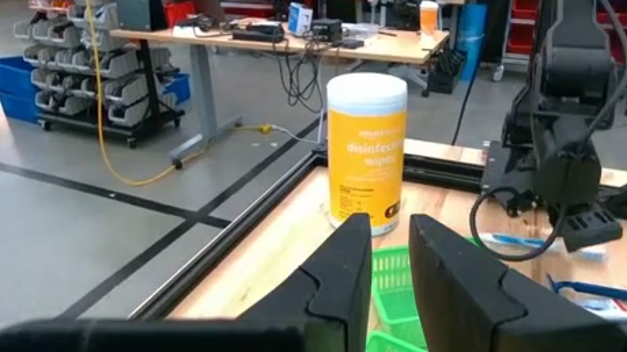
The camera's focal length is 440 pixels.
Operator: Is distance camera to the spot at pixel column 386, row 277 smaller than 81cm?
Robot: Yes.
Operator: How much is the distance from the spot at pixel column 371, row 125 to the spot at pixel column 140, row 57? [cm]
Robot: 275.2cm.
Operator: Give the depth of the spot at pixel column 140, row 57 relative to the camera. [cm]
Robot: 292.9cm.
